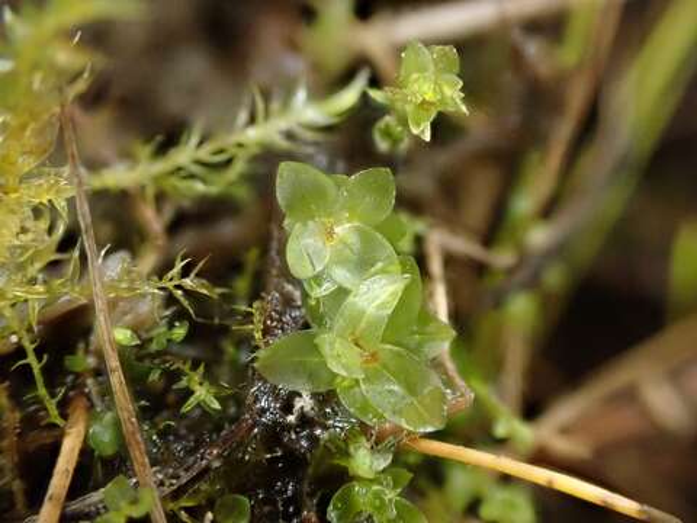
For this image, determine the depth of the rosette of leaves seen at <357, 302>. Reply in plain English.
=> I'd estimate 5.7 centimetres.
camera to the thin dry stem seen at <442, 307> distance pls
Reply in plain English.
=> Approximately 6.9 centimetres.
How much more depth does pixel <359, 112> have than the green leaf seen at <405, 302>? Reply in plain English.
=> About 2.1 centimetres.
